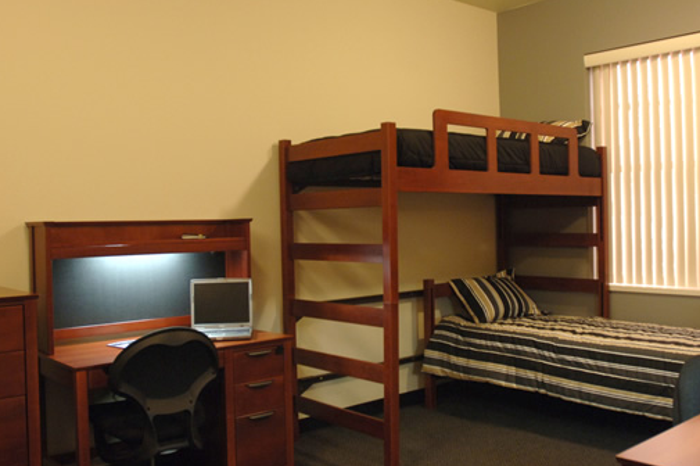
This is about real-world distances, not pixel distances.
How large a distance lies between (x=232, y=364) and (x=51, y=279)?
83 centimetres

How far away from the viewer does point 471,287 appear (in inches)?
174

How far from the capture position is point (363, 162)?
10.7 feet

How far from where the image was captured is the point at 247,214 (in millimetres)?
3716

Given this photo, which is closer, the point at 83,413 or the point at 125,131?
the point at 83,413

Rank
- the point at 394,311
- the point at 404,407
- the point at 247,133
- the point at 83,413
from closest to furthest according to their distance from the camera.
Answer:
the point at 83,413 → the point at 394,311 → the point at 247,133 → the point at 404,407

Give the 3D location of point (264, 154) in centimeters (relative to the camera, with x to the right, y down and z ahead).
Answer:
(-47, -43, 378)

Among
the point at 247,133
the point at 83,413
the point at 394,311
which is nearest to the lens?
the point at 83,413

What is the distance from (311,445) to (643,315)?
2276mm

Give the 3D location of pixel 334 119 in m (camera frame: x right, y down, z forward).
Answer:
(-0.09, -0.68, 4.09)

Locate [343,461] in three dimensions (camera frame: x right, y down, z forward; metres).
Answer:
(-0.03, 1.14, 3.44)

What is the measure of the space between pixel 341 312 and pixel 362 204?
57cm

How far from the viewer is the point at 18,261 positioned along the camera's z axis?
3.01 meters

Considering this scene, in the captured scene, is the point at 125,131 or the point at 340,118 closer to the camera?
the point at 125,131

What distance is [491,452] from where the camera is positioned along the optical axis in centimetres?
348

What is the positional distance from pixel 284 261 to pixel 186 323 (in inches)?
24.9

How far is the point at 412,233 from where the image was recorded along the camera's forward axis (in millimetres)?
4472

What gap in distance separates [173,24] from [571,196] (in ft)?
8.81

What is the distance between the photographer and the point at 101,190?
322cm

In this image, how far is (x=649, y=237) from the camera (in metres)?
4.34

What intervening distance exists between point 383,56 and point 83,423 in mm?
2789

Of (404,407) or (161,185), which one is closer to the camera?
(161,185)

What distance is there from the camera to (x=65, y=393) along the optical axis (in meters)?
3.11
